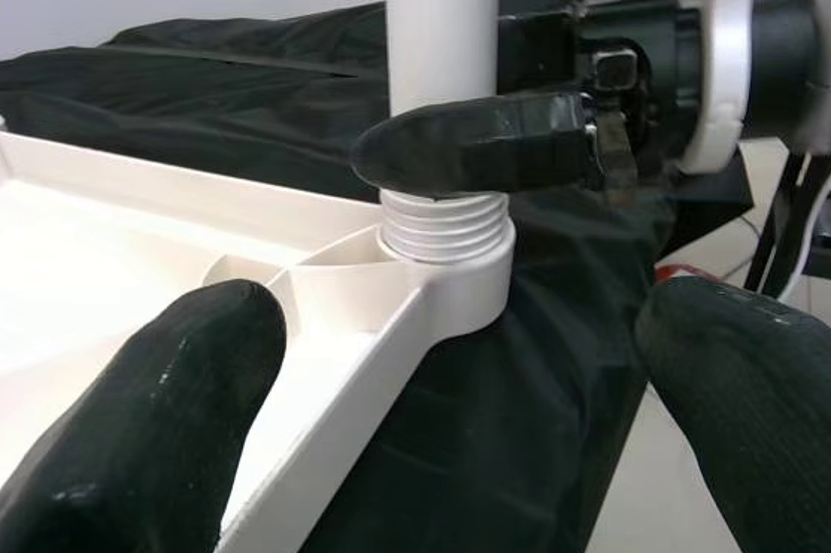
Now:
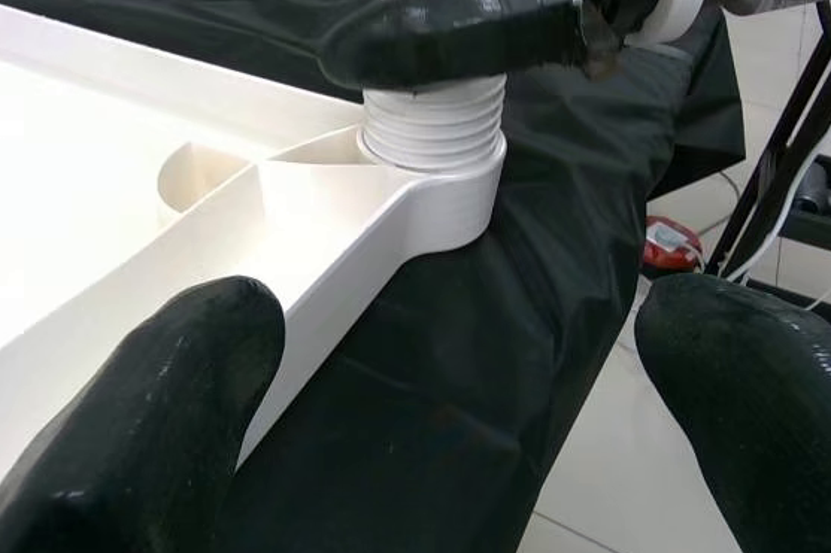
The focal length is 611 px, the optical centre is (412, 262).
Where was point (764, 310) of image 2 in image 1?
on the gripper
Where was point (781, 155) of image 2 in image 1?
[793, 196]
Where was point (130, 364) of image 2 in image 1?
on the gripper
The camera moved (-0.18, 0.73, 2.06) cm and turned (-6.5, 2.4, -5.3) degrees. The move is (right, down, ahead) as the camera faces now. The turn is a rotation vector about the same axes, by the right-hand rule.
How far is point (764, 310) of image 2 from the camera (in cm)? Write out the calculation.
In image 1: it moves with the camera, so can't triangulate
Estimated depth ≈ 7.9 cm
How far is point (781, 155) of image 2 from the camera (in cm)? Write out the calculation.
In image 1: (793, 196)
Lens distortion: small
Corrected for the turn = (793, 196) rotated by (6.5, -2.4, 5.3) degrees = (771, 162)
Parallax in x = 771 − 781 = -10 px
Pixels from centre = 771 − 412 = 359 px
Depth = (focal length × move right − pixels from centre × move ahead) ÷ parallax = (611 × (-0.18) − 359 × 2.06) ÷ (-10) = (-109.98 − 739.54) ÷ (-10) = -849.52 ÷ (-10) = 85.0 cm
